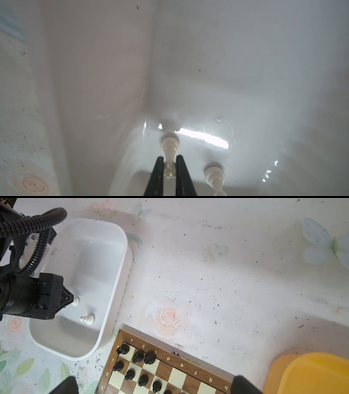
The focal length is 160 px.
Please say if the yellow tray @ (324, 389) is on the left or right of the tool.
right
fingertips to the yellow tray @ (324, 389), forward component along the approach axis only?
8.9 cm
